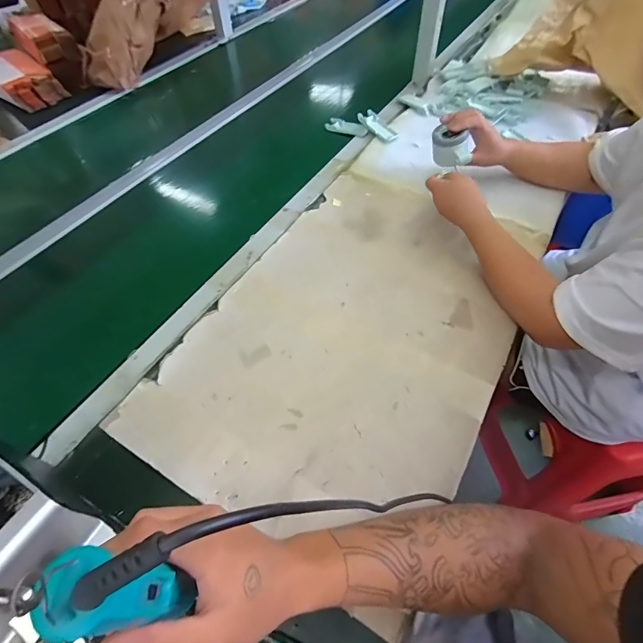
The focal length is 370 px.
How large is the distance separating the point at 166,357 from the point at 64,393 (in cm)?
114.5

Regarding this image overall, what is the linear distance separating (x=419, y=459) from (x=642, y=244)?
1.146ft

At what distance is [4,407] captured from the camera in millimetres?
1245

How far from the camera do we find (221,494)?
421mm

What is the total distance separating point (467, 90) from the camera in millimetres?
929

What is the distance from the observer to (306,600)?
0.921ft

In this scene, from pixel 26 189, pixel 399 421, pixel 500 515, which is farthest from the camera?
pixel 26 189

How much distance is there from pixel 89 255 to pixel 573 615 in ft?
6.061

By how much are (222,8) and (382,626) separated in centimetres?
159.5

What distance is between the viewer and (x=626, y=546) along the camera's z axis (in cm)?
29.4

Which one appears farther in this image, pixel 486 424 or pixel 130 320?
pixel 130 320

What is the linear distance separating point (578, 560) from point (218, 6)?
1.596m

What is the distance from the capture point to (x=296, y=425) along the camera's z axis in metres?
0.465

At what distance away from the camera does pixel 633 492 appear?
0.903 metres

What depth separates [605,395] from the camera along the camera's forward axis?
597 millimetres

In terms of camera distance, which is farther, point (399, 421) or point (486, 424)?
point (486, 424)

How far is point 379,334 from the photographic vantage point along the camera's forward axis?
540 mm

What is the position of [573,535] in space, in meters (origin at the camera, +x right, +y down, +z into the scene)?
(0.217, 0.184, 0.322)

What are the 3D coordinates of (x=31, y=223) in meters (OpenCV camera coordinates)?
(-0.985, -0.332, 1.270)

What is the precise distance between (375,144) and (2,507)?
841 millimetres

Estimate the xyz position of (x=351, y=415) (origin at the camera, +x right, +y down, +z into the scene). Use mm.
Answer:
(38, 117, 467)

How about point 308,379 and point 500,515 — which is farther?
point 308,379

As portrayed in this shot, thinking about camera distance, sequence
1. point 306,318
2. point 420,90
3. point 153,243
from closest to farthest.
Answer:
point 306,318, point 420,90, point 153,243
